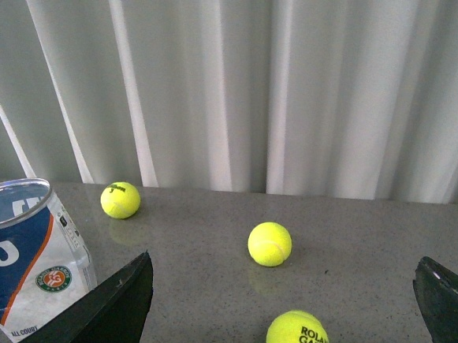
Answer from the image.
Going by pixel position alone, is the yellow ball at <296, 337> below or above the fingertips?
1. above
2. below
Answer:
2.
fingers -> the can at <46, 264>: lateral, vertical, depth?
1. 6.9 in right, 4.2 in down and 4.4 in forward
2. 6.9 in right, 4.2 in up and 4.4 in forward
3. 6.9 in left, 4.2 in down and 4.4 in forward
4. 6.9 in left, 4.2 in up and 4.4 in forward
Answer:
3.
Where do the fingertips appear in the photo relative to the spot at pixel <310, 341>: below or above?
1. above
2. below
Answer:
1.
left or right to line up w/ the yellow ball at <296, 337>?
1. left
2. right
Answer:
2.
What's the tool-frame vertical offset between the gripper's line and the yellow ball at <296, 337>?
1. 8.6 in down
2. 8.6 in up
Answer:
1.
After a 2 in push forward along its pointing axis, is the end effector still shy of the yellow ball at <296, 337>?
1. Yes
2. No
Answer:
1.
